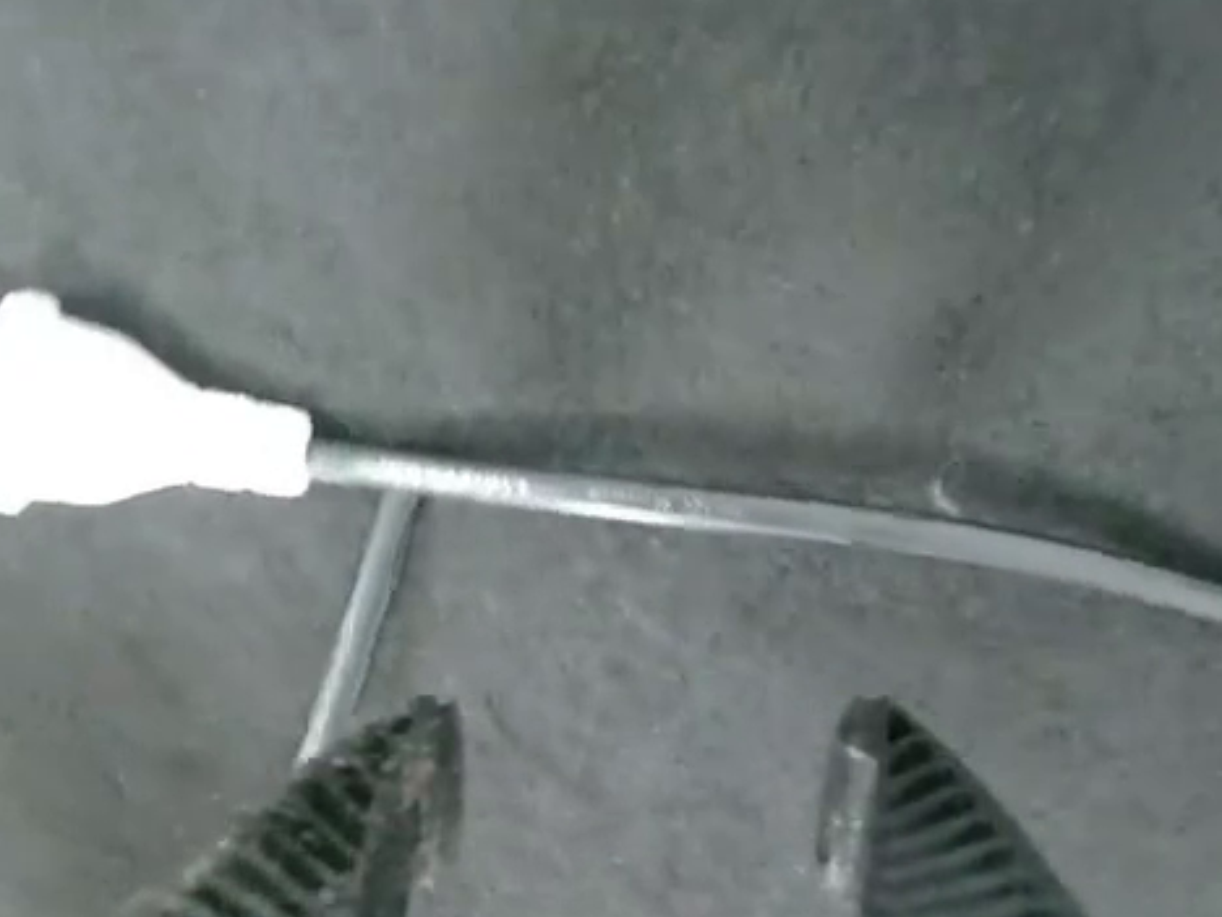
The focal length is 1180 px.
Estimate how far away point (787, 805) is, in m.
0.17
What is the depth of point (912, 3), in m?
0.13
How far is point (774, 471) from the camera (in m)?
0.15
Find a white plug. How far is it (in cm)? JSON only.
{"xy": [92, 427], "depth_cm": 15.3}
